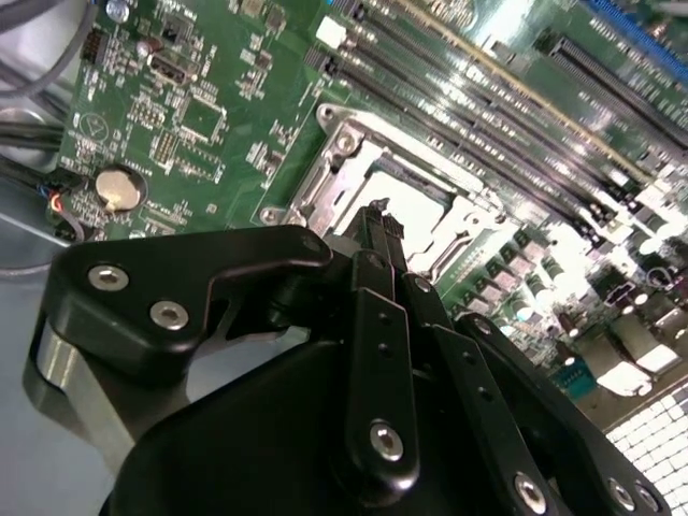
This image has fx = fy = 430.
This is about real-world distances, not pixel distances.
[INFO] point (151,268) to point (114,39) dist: 13.4 cm
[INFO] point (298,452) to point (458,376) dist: 3.8 cm
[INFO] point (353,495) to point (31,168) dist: 23.5 cm
